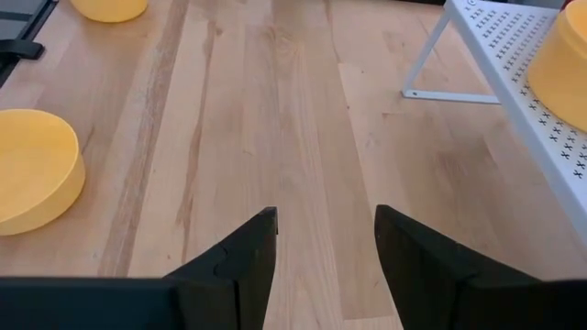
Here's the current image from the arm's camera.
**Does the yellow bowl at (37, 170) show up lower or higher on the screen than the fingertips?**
higher

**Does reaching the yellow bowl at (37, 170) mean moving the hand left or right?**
left

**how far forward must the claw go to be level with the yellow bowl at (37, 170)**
170 mm

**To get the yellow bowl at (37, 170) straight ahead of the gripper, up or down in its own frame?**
down

